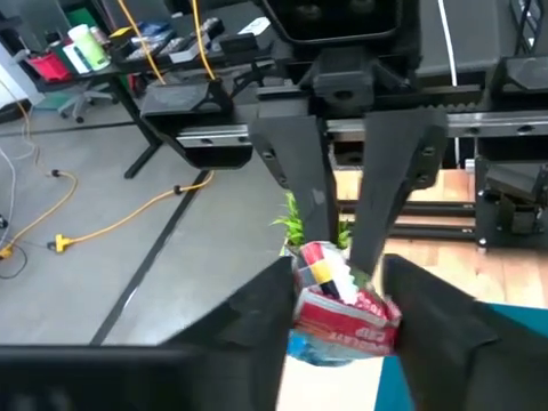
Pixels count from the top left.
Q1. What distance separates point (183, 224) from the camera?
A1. 2.31 m

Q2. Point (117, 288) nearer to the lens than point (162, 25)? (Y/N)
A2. Y

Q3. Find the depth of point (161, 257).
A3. 2.15 m

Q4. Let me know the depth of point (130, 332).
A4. 1.83 m

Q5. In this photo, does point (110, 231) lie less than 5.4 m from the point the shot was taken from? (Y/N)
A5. Y

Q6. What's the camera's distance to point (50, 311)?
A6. 2.13 m

